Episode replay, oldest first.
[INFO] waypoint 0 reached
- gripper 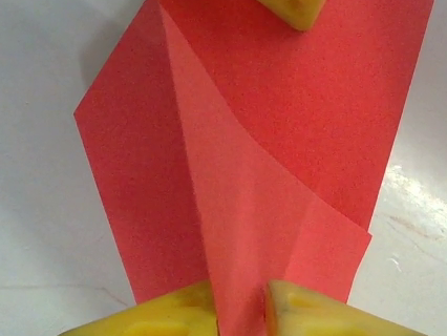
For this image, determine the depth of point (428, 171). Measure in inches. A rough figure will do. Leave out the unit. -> 5
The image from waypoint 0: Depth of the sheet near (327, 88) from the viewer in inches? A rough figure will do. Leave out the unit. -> 5
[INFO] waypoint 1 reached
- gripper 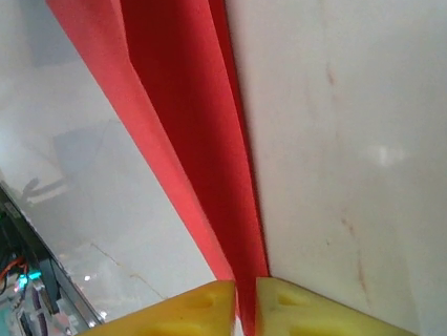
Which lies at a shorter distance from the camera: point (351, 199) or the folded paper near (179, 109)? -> point (351, 199)
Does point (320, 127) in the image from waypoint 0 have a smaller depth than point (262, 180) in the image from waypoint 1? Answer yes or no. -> No
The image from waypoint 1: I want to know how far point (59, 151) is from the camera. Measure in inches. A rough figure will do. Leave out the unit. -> 8
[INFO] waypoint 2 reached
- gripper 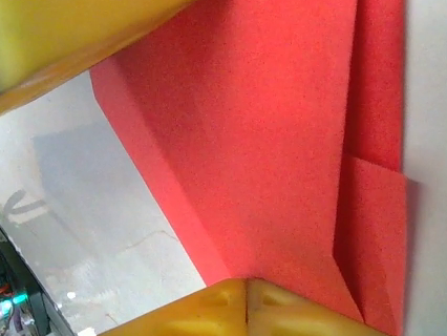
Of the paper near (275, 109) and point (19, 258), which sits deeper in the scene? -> point (19, 258)
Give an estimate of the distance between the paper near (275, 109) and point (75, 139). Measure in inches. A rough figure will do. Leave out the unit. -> 4
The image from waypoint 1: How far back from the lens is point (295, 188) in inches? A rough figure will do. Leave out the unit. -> 3
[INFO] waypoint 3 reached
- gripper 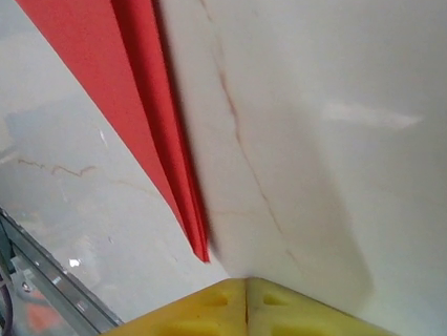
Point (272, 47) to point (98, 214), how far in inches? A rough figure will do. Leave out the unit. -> 4
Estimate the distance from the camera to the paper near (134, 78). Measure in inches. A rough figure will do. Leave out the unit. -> 3
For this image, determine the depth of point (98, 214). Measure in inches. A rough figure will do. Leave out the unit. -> 6
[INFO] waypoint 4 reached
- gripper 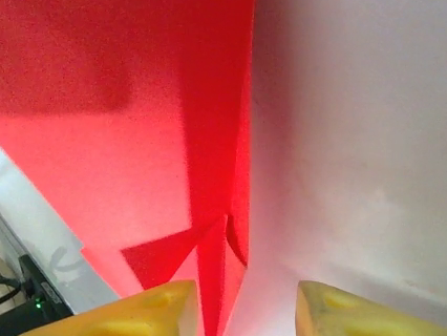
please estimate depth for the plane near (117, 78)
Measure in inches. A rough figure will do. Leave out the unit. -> 4
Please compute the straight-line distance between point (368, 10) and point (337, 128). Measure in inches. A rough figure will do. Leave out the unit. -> 1
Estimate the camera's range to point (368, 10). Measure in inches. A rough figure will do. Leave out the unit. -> 3
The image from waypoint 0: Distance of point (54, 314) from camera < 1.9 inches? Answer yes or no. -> No
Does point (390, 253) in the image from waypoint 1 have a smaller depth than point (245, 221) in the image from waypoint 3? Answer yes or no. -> Yes
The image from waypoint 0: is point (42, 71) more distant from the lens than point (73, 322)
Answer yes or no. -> Yes
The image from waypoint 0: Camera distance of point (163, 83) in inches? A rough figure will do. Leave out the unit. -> 5
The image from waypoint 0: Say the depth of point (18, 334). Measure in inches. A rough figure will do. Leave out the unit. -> 5
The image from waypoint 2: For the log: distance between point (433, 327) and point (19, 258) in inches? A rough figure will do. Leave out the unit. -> 15
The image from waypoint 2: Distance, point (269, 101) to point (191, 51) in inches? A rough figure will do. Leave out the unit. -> 1
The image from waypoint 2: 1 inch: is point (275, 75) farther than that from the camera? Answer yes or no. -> Yes
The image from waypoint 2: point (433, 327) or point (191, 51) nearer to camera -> point (433, 327)
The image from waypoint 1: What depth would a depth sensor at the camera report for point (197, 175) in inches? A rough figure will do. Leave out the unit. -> 4
